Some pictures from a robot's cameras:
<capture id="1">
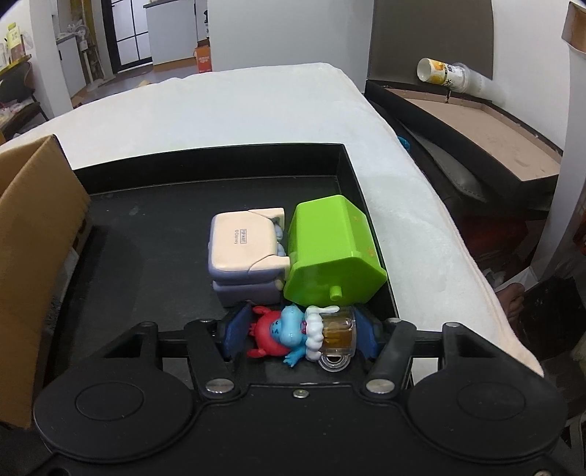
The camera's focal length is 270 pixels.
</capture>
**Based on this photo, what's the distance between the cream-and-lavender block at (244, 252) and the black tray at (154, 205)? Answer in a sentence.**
The segment joining the cream-and-lavender block at (244, 252) and the black tray at (154, 205) has a length of 13.6 centimetres.

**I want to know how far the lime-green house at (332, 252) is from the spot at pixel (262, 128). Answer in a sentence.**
Measured point to point, the lime-green house at (332, 252) and the spot at pixel (262, 128) are 23.5 centimetres apart.

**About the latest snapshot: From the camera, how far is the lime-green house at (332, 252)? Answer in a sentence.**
From the lens, the lime-green house at (332, 252) is about 13.1 centimetres away.

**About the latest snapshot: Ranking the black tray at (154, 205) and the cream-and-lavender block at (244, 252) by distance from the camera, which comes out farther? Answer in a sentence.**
Out of the black tray at (154, 205) and the cream-and-lavender block at (244, 252), the one further from the camera is the black tray.

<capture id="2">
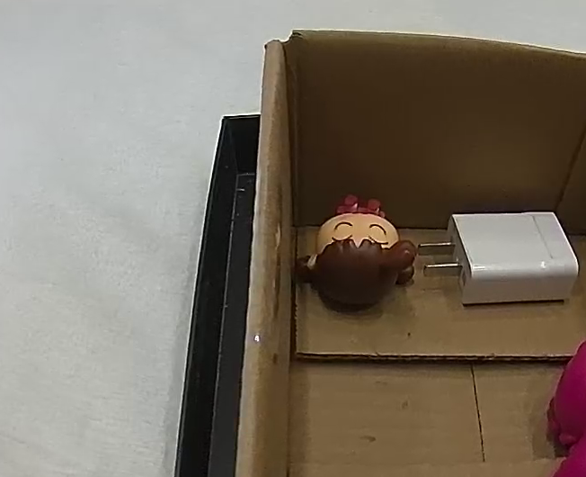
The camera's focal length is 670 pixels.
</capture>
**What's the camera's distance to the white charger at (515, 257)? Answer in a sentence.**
The z-distance from the camera to the white charger at (515, 257) is 24.8 centimetres.

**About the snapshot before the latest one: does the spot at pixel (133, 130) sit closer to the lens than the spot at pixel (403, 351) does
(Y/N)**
N

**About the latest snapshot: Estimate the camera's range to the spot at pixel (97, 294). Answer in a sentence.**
The distance between the lens and the spot at pixel (97, 294) is 28.5 centimetres.

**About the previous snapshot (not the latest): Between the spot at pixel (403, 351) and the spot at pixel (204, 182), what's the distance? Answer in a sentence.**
Measured in 3D, the distance from the spot at pixel (403, 351) to the spot at pixel (204, 182) is 22.1 centimetres.

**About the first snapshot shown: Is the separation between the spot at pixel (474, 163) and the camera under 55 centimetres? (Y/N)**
Y

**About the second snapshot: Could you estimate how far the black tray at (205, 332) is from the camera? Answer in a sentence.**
The distance between the lens and the black tray at (205, 332) is 25.0 centimetres.

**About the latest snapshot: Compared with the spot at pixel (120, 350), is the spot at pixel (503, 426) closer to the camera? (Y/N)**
Y

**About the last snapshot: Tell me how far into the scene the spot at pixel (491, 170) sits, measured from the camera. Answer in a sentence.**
The estimated depth of the spot at pixel (491, 170) from the camera is 26.3 centimetres.

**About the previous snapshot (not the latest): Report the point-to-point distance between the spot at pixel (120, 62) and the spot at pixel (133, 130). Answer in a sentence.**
From the spot at pixel (120, 62) to the spot at pixel (133, 130) it is 319.8 centimetres.

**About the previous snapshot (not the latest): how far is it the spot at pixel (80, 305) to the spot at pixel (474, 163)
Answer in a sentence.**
Measured point to point, the spot at pixel (80, 305) and the spot at pixel (474, 163) are 43.2 centimetres apart.

